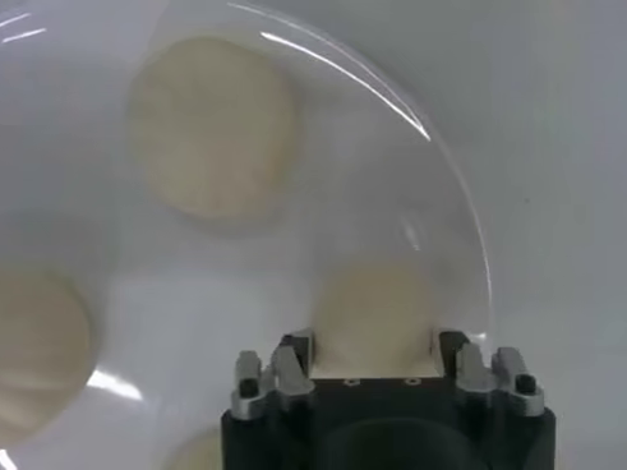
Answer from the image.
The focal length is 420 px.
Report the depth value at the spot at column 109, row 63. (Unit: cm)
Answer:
20.9
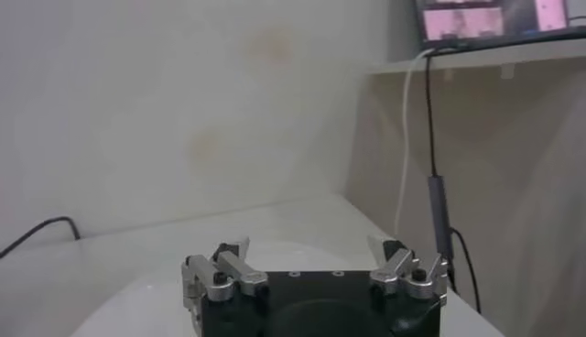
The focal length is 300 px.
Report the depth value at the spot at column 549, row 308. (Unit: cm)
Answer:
97.0
